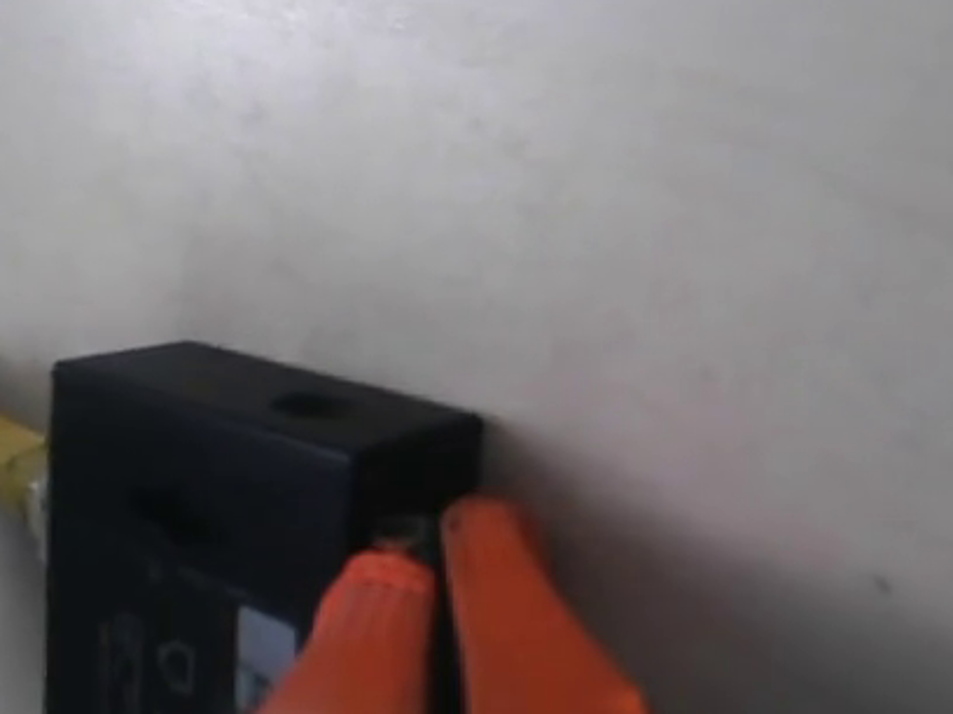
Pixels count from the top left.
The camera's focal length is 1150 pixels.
The TCP, moving up or down in the tool frame to center on the box seen at <190, 481>, needs to go one centimetre up.
Measured left/right from the fingertips, the box seen at <190, 481> sits three centimetres to the left.
The estimated depth of the box seen at <190, 481> from the camera is twelve centimetres.
